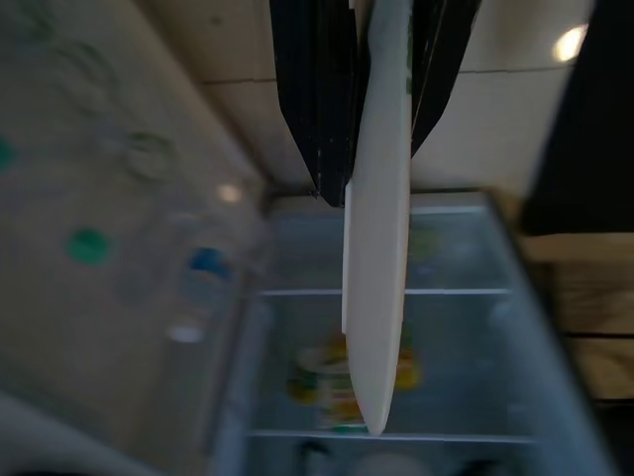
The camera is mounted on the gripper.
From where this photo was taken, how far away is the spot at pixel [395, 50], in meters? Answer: I'd say 0.065 m.
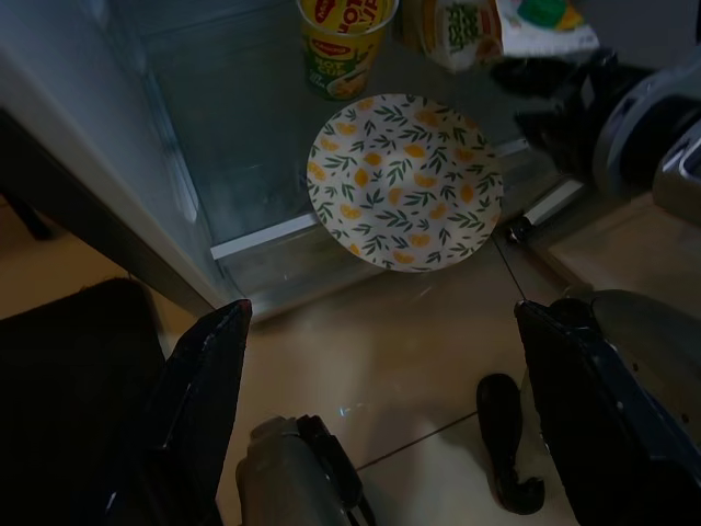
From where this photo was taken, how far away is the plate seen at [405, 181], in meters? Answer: I'd say 0.329 m.
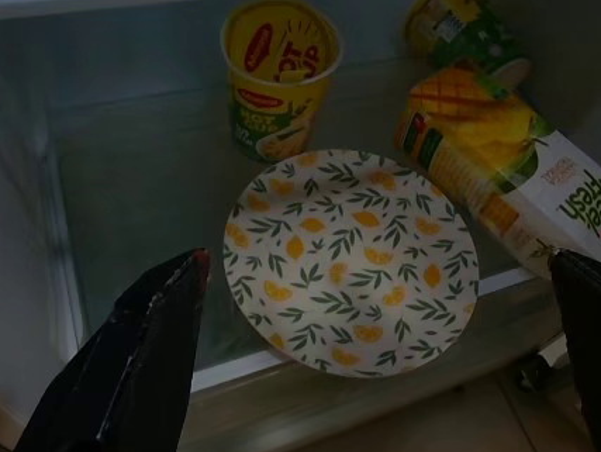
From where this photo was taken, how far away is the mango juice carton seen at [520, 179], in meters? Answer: I'd say 0.311 m.
